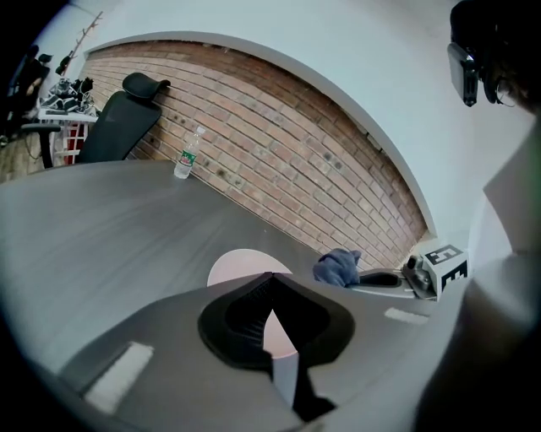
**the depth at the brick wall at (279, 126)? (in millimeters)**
526 millimeters

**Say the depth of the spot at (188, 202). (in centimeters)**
38.7 centimeters

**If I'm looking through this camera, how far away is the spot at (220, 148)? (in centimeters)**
55.4 centimeters

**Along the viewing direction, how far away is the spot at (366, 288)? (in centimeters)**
14.1 centimeters

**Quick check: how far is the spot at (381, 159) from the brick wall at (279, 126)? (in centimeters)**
59.2 centimeters

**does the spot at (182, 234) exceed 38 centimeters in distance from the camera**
No

